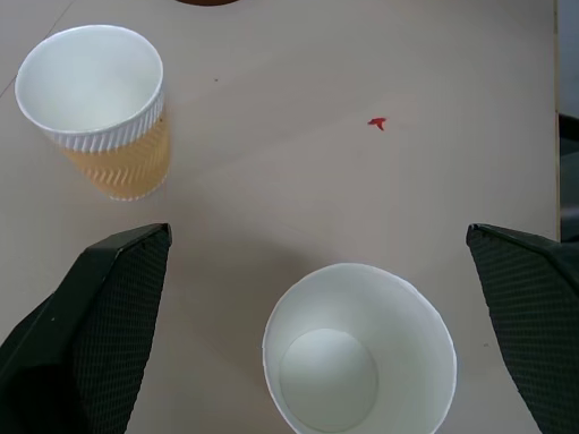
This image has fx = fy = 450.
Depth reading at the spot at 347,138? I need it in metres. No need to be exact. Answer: about 0.32 m
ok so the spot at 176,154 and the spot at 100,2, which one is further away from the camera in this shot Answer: the spot at 100,2
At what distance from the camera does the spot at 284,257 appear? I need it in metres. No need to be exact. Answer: about 0.28 m
